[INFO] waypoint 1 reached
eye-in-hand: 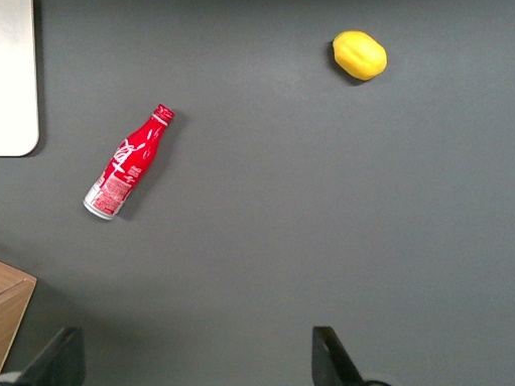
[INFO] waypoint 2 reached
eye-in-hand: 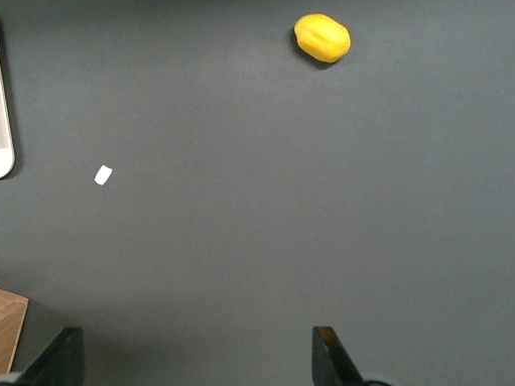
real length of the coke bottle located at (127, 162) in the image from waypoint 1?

roughly 19.1cm

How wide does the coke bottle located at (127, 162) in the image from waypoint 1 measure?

roughly 5.2cm

